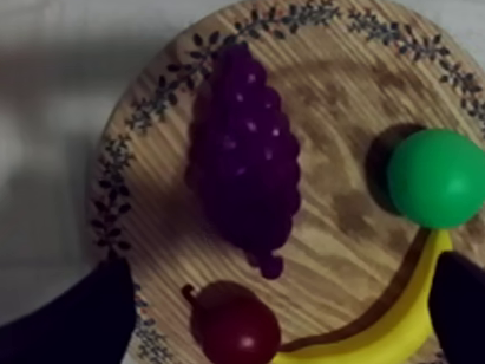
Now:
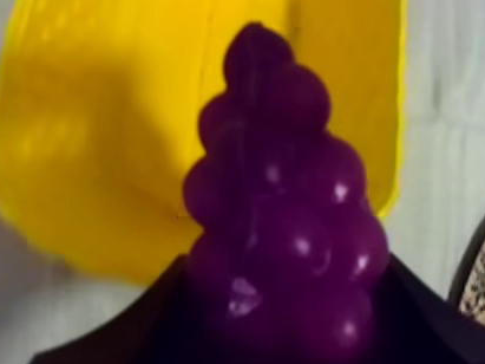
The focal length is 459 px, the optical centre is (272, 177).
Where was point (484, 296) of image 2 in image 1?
[123, 195]
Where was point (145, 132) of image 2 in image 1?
out of view
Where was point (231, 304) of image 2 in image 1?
moved
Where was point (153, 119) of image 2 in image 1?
out of view
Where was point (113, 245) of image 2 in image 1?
out of view
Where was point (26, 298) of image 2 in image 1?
out of view
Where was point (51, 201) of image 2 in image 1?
out of view
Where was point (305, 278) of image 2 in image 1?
moved
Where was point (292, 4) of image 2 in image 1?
out of view
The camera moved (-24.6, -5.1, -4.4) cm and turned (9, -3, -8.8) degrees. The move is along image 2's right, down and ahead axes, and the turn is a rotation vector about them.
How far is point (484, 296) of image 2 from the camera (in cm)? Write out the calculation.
In image 1: (123, 195)
Lens distortion: too large to triangulate
Estimated depth: about 31.8 cm
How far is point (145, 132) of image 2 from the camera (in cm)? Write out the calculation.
In image 1: out of view, so can't triangulate
Estimated depth: about 29.5 cm
